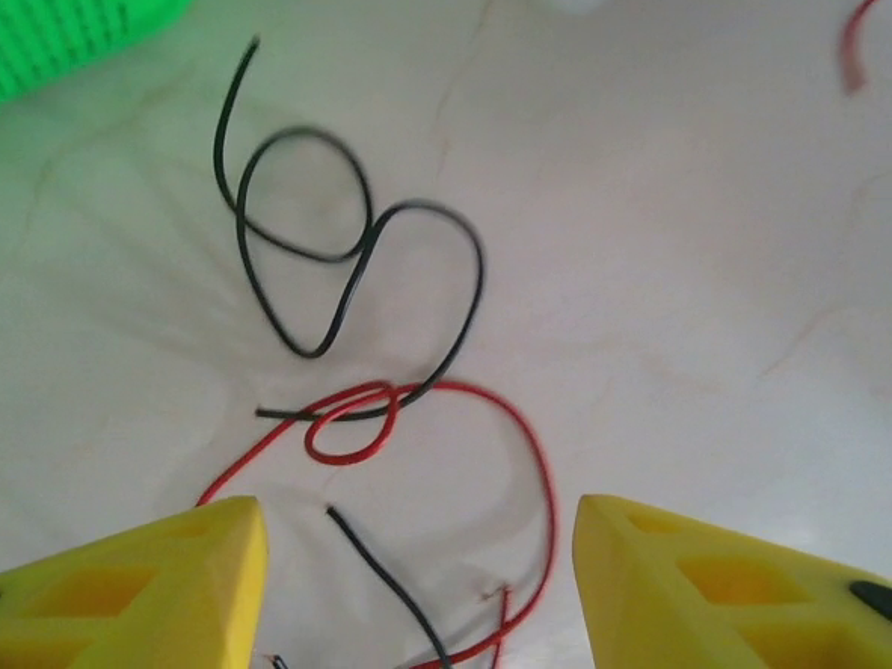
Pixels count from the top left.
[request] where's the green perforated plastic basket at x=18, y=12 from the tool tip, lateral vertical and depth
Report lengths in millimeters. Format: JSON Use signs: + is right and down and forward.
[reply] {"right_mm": -121, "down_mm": -75, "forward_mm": 129}
